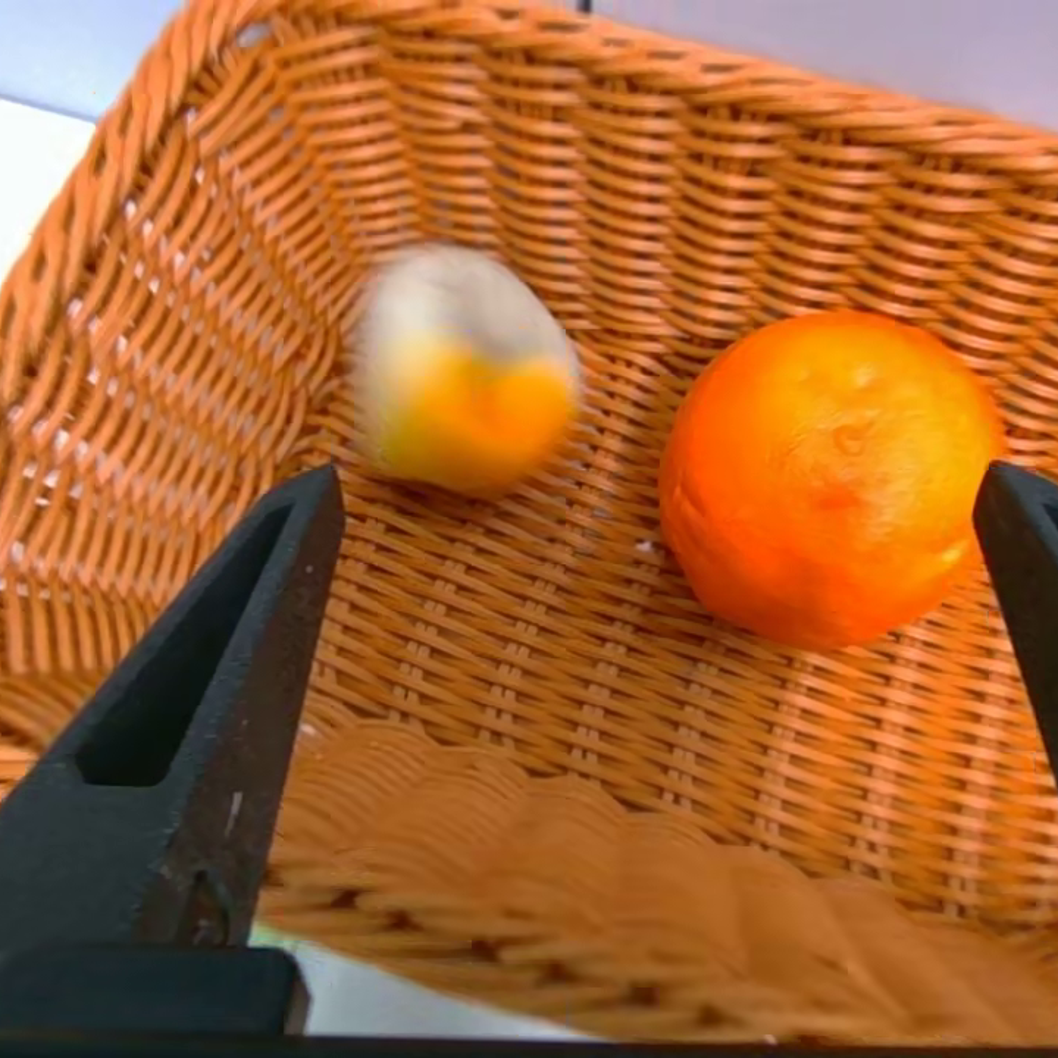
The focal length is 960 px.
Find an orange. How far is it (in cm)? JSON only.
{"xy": [836, 435], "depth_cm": 18.4}
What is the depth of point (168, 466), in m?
0.226
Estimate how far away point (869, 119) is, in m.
0.207
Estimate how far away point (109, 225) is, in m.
0.201
